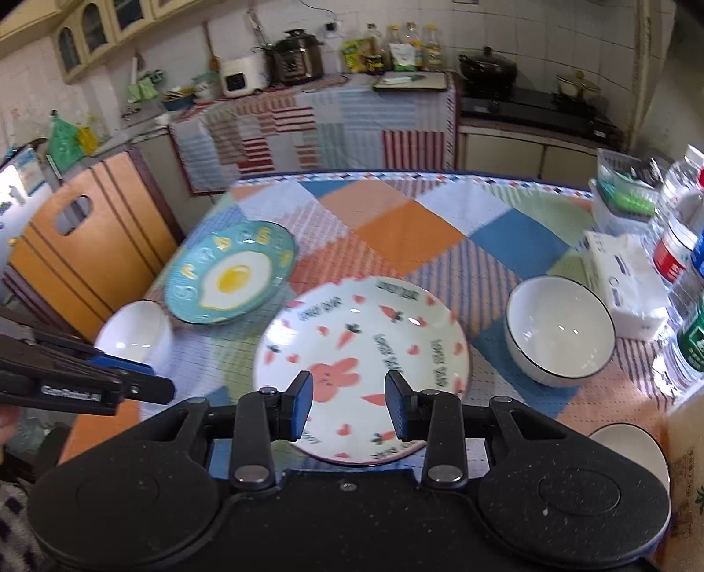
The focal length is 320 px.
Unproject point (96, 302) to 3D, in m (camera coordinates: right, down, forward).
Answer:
(-0.509, -0.008, 0.525)

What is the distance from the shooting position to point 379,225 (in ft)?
1.57

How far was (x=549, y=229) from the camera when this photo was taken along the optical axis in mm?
422

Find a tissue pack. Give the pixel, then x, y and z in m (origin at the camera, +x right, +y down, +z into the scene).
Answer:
(625, 282), at (0.318, -0.028, 0.273)

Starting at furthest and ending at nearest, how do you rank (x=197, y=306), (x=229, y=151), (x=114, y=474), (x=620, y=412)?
(x=229, y=151), (x=197, y=306), (x=620, y=412), (x=114, y=474)

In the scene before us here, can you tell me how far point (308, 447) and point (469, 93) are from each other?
1.35 m

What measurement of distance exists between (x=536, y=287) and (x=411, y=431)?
267mm

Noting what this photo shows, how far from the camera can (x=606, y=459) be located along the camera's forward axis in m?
0.05

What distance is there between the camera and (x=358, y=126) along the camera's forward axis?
1.16 metres

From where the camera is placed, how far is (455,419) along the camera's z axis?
0.08m

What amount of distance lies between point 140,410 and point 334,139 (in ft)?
4.03

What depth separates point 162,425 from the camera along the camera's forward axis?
7.4cm

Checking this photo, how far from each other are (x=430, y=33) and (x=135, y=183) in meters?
1.37

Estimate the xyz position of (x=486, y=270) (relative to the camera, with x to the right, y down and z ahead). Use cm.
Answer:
(17.7, -4.5, 38.9)

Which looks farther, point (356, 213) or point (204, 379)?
point (356, 213)

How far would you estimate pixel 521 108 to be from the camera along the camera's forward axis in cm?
96.9

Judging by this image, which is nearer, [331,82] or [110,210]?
[110,210]

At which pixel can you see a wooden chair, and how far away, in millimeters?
(88, 247), 501 millimeters

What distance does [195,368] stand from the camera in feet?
1.18
